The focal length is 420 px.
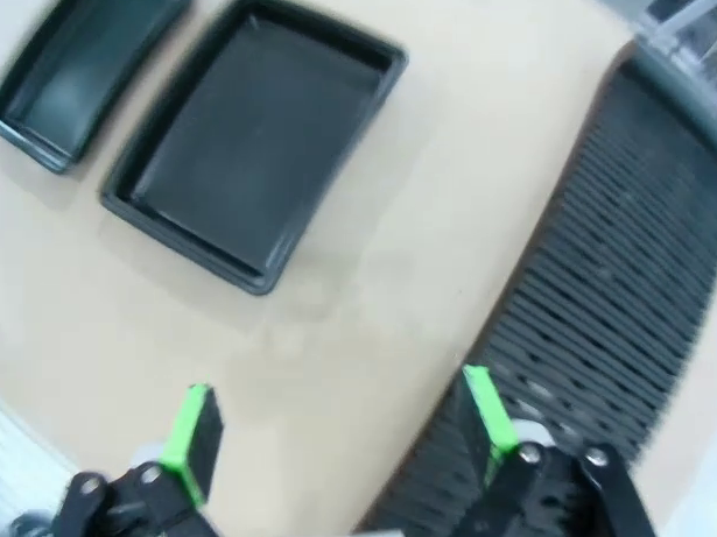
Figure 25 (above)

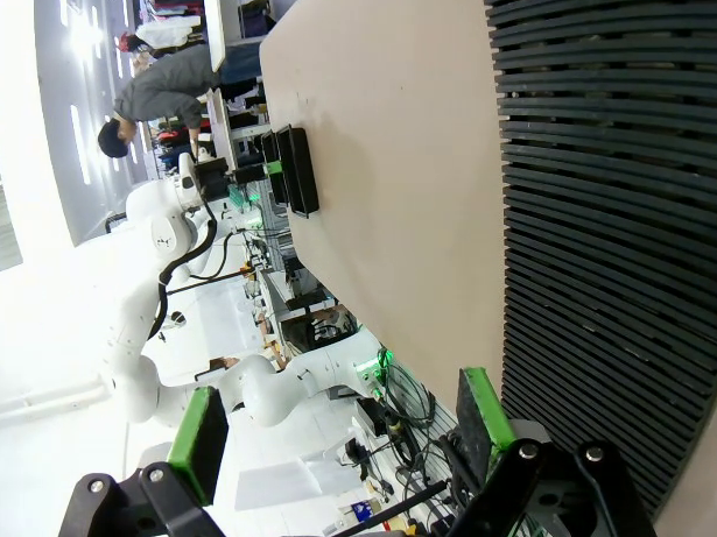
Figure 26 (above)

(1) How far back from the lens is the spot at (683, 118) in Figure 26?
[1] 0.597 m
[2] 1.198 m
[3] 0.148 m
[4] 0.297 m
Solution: 3
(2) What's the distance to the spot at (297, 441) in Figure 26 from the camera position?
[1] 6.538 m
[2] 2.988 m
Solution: 2
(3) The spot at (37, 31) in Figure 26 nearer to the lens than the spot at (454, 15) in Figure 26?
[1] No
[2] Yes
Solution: 1
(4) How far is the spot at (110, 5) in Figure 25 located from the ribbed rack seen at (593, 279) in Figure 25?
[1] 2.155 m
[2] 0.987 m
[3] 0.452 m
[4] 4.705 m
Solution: 3
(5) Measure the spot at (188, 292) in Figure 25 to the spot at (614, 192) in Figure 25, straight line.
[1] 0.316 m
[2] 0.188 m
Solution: 1
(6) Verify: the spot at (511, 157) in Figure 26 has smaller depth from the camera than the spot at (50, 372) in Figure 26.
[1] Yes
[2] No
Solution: 1
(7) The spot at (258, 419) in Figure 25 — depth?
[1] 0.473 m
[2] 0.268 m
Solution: 2
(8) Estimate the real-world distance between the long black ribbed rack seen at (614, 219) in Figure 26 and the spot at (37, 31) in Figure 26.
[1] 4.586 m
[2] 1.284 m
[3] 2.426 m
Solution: 1
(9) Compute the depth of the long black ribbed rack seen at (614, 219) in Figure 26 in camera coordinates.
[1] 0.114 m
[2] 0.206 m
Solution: 2
